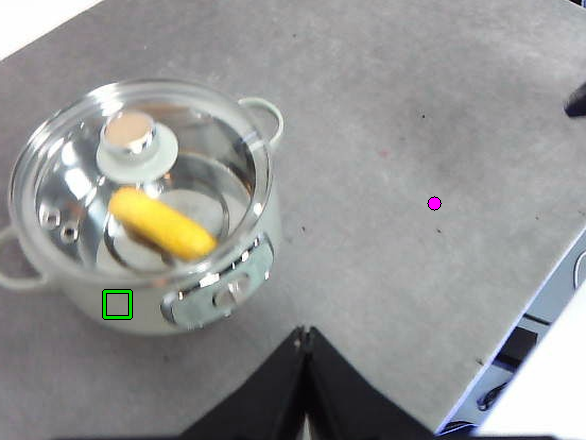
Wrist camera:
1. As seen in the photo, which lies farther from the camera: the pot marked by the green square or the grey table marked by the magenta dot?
The grey table
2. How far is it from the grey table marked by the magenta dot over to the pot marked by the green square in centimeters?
About 39.4 centimetres
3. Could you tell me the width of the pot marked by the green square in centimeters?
About 25.9 centimetres
